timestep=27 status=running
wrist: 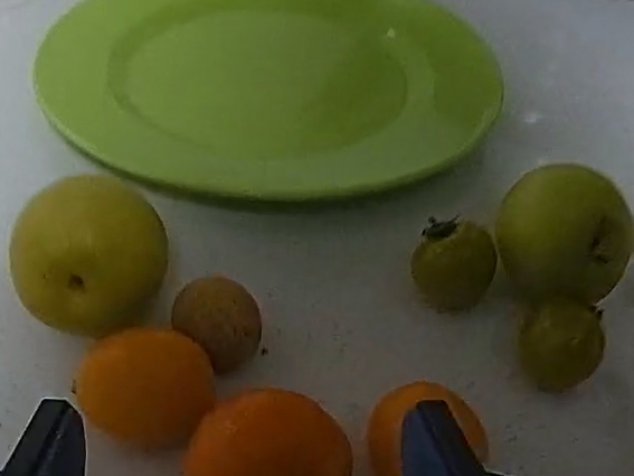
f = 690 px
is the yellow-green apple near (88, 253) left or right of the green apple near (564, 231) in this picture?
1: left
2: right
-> 1
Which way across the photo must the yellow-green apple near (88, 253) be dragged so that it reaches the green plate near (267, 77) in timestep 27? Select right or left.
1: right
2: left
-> 1
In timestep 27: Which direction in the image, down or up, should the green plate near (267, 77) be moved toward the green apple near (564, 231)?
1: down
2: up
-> 1
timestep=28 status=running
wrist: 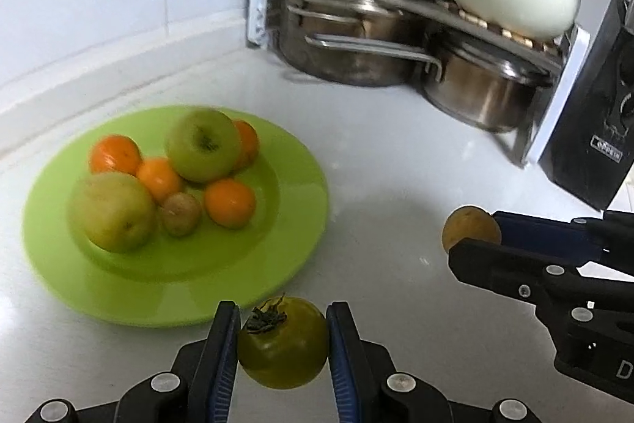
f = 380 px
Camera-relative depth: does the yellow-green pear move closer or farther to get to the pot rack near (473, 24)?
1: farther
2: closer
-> 1
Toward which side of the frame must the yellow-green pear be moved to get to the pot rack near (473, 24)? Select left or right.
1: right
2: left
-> 1
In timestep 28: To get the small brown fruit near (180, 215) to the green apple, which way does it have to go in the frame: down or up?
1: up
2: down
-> 1
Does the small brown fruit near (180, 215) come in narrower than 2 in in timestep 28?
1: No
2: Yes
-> 2
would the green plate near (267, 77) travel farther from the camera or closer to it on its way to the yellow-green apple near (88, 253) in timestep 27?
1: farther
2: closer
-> 2
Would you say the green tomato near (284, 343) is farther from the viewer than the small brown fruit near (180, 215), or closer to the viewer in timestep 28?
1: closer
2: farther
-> 1
